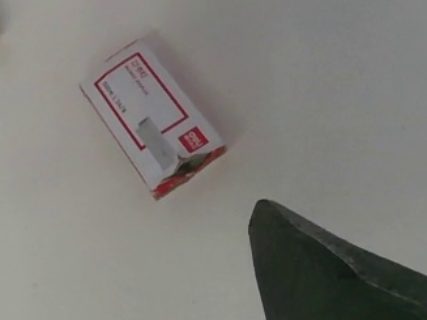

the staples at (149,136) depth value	25.1 cm
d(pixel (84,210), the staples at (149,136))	5.1 cm
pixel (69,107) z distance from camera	28.0 cm
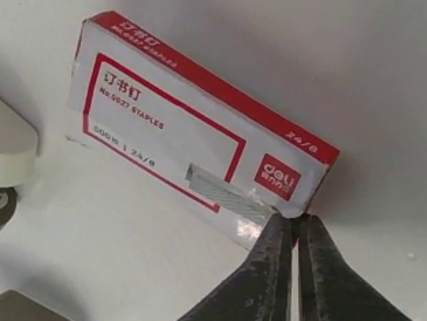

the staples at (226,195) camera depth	15.2 cm
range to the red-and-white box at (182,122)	15.0 cm
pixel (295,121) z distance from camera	14.6 cm
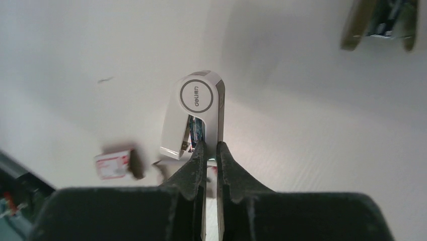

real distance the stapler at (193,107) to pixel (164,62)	9.9 cm
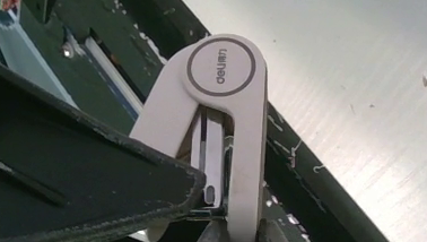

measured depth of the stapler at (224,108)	13.5 cm
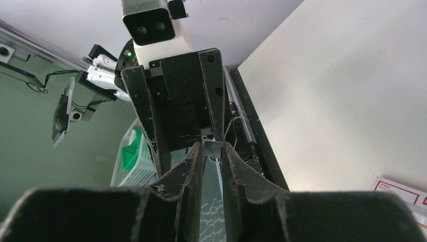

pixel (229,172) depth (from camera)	9.3 cm
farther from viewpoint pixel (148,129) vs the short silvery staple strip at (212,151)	Pixel (148,129)
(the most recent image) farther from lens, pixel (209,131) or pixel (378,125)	Pixel (378,125)
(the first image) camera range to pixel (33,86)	28.8 cm
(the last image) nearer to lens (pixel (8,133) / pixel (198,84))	Pixel (198,84)
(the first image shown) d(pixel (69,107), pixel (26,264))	8.2 cm
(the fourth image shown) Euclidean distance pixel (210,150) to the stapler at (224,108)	1.2 cm
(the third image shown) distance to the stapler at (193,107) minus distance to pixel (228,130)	-7.4 cm
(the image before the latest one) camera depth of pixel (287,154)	25.6 cm
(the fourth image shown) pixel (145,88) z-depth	33.4 cm
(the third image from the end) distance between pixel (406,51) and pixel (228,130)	14.1 cm
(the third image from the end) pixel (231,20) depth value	17.4 cm
